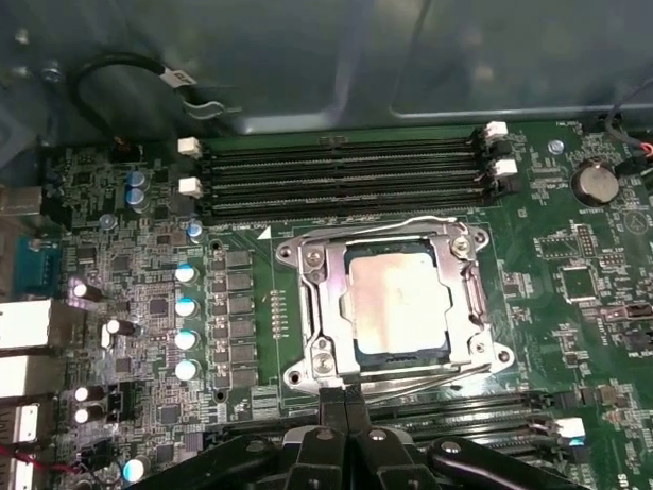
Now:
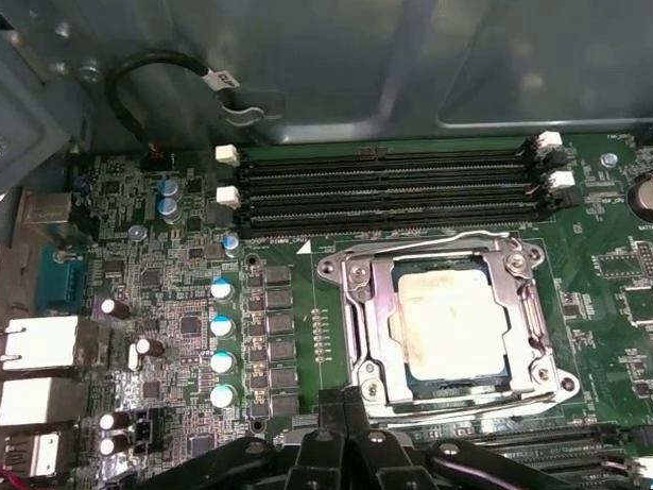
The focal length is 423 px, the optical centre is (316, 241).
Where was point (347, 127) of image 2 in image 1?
[306, 117]
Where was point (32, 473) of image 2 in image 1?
[15, 439]
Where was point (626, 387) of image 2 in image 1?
[557, 358]
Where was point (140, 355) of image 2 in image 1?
[112, 334]
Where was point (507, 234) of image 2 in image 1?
[454, 219]
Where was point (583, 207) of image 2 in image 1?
[528, 193]
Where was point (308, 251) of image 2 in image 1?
[268, 236]
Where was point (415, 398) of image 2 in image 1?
[363, 370]
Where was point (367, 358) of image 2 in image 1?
[320, 335]
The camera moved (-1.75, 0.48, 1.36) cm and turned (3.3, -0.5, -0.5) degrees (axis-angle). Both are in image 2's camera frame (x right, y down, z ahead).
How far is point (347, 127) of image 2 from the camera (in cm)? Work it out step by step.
In image 1: (306, 117)
Lens distortion: small
Corrected for the turn = (306, 117) rotated by (-3.3, 0.5, 0.5) degrees = (311, 143)
Disparity in x = 311 − 347 = -36 px
Pixels from centre = 311 − 316 = -5 px
Depth = (focal length × move right − pixels from centre × move ahead) ÷ disparity = (423 × (-1.75) − (-5) × 1.36) ÷ (-36) = (-740.25 − (-6.8)) ÷ (-36) = -733.45 ÷ (-36) = 20.4 cm
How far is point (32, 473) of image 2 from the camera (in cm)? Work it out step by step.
In image 1: (15, 439)
Lens distortion: small
Corrected for the turn = (15, 439) rotated by (-3.3, 0.5, 0.5) degrees = (10, 465)
Disparity in x = 10 − 32 = -22 px
Pixels from centre = 10 − 316 = -306 px
Depth = (focal length × move right − pixels from centre × move ahead) ÷ disparity = (423 × (-1.75) − (-306) × 1.36) ÷ (-22) = (-740.25 − (-416.16)) ÷ (-22) = -324.09 ÷ (-22) = 14.7 cm
